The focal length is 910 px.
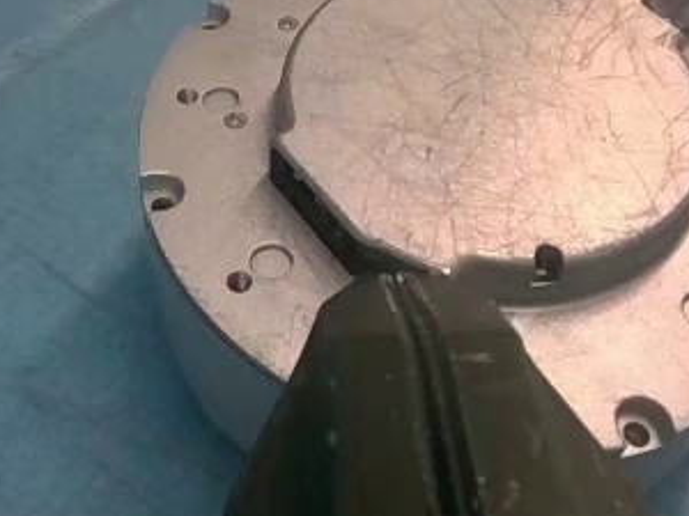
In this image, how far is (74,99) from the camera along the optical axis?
180mm

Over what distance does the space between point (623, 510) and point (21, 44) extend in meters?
0.166

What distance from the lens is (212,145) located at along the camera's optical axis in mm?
119

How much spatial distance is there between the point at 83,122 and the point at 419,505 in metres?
0.134

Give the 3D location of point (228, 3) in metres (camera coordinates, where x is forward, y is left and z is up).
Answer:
(0.135, 0.017, 0.039)

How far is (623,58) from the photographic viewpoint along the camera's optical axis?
0.409ft

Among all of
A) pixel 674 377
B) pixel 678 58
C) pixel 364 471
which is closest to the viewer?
pixel 364 471

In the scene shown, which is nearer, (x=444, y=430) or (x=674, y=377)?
(x=444, y=430)

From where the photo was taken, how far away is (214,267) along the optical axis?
0.352 ft

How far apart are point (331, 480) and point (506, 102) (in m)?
0.069

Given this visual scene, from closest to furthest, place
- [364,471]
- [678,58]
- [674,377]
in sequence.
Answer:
[364,471]
[674,377]
[678,58]

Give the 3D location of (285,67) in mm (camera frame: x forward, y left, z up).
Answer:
(122, 8, 26)

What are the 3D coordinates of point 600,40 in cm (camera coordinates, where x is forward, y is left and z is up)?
(12.7, -3.6, 3.0)

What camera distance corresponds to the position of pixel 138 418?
0.443ft

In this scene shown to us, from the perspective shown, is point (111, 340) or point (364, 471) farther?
point (111, 340)

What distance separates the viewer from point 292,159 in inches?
4.42

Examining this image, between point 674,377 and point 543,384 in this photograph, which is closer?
point 543,384

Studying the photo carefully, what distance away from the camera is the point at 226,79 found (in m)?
0.126

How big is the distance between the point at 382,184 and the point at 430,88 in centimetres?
1.8

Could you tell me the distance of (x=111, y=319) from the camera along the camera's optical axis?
0.146 meters

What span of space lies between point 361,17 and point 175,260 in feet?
0.149

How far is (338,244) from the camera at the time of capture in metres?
0.109

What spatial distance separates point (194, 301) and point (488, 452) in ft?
0.158
